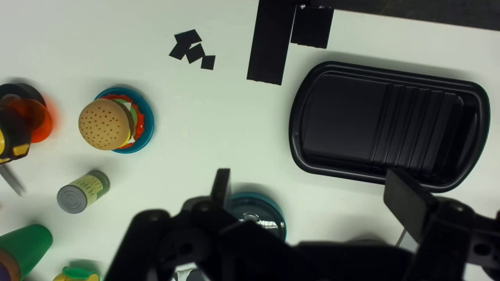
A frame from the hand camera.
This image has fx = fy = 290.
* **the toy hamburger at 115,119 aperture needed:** 9.2 cm
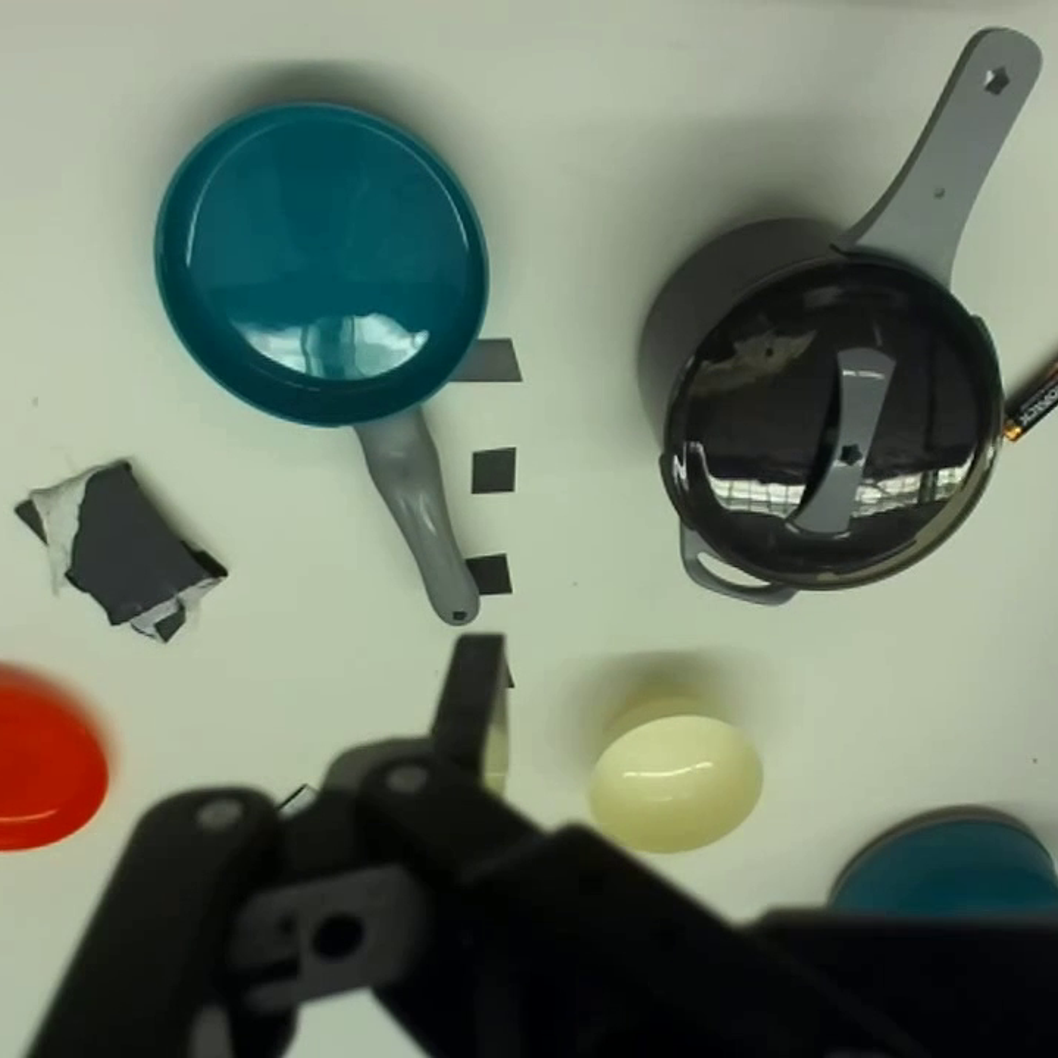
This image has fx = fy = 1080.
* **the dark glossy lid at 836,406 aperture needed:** 11.1 cm
